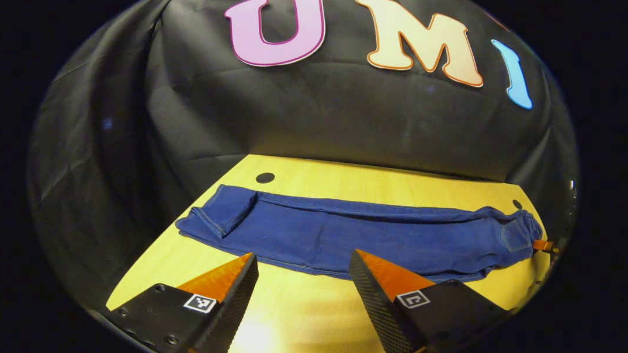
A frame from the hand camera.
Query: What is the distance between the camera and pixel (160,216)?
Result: 22.6 in.
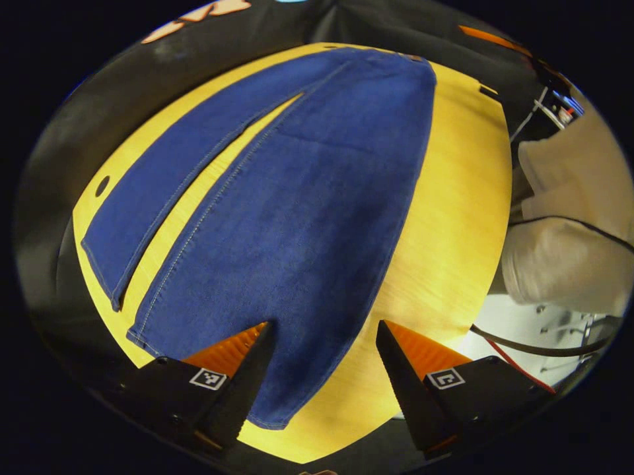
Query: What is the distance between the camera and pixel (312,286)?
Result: 5.8 in.
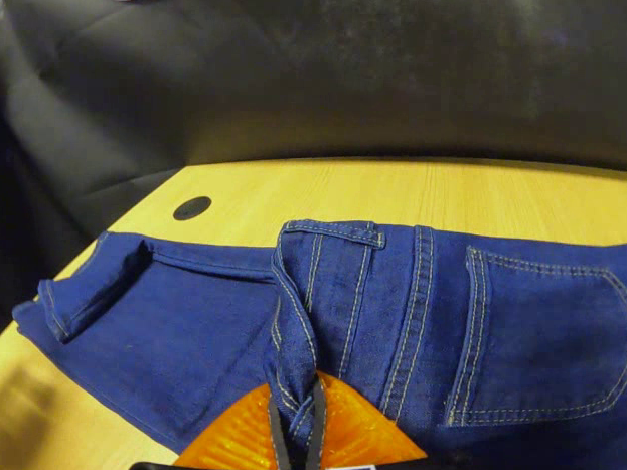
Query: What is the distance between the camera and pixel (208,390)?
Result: 6.3 in.
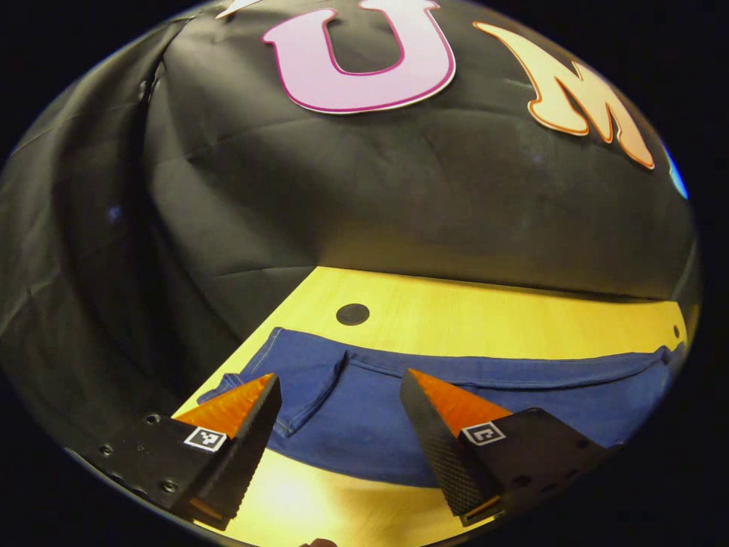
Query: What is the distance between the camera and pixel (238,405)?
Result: 3.5 in.
